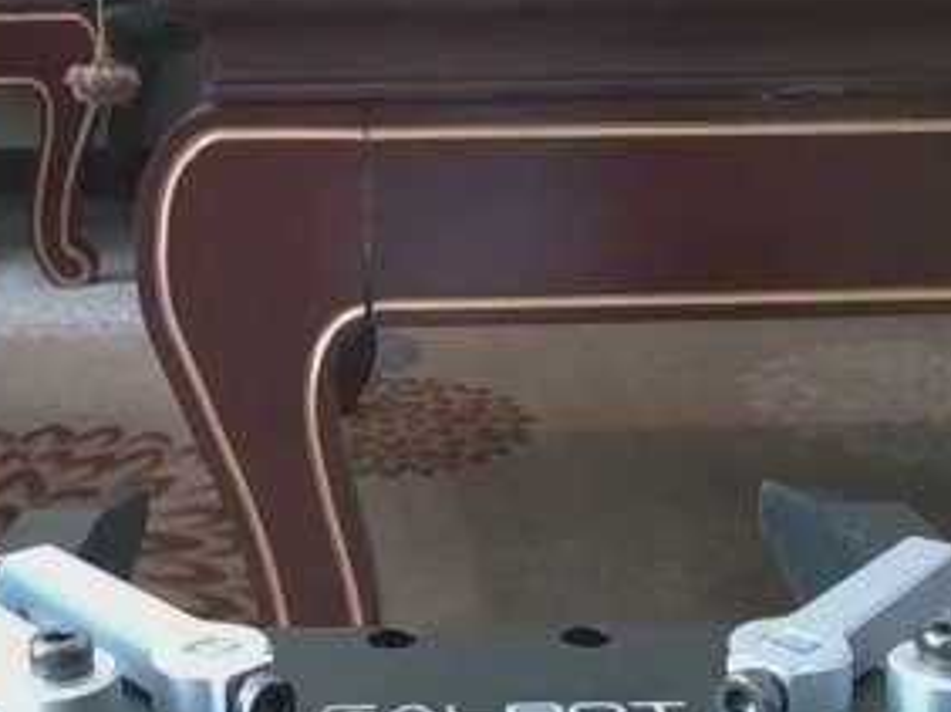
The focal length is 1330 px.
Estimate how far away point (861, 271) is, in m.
0.703
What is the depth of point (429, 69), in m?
0.666
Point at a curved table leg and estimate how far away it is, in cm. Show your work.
Position in the image: (254, 214)
Edge pixels: (249, 118), (262, 607)
Span in the image = sqrt((262 - 249)^2 + (607 - 118)^2) = 489 px
Actual span ≈ 27.1 cm
Depth = focal length * actual span / span in the image = 1330 * 27.1 / 489 = 73.7 cm
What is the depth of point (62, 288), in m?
1.953
